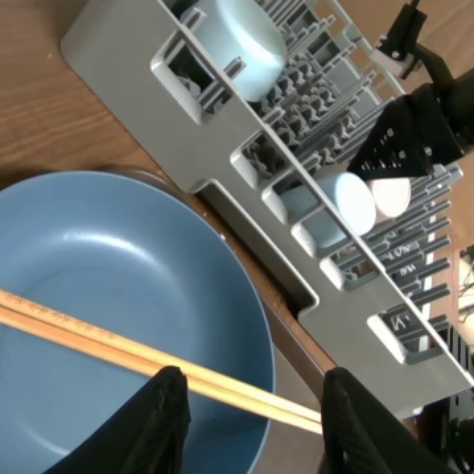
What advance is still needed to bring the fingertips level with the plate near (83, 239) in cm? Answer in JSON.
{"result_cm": 17.8}
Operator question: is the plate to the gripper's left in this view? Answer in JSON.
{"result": true}
